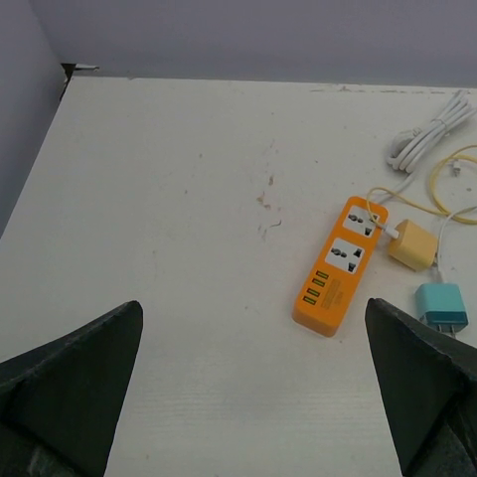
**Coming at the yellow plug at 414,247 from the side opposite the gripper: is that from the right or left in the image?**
right

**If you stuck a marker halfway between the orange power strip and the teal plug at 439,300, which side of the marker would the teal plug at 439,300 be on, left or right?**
right

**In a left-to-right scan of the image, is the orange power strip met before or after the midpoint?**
after

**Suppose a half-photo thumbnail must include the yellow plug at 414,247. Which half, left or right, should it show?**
right

